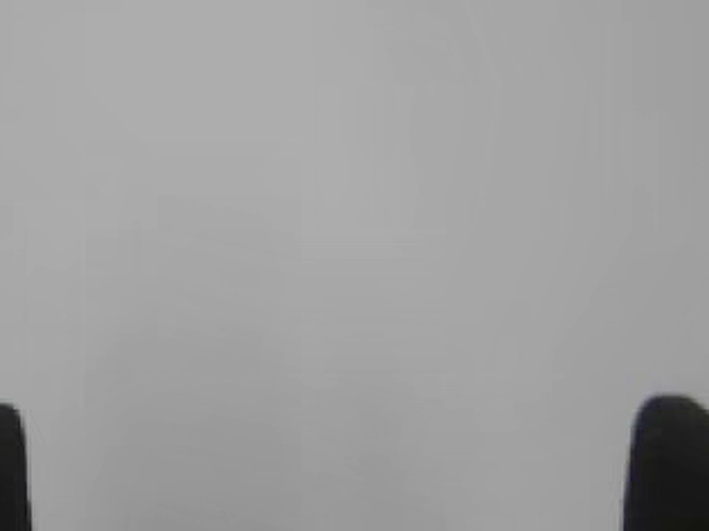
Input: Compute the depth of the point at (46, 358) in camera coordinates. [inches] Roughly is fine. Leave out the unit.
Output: 18
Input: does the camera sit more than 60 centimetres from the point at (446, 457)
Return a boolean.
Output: False
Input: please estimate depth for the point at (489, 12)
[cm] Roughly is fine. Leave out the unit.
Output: 57
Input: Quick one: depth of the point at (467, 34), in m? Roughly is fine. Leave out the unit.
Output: 0.56
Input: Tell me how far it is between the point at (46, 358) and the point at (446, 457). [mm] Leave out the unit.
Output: 165
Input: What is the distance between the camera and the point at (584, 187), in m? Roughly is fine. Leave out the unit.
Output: 0.49
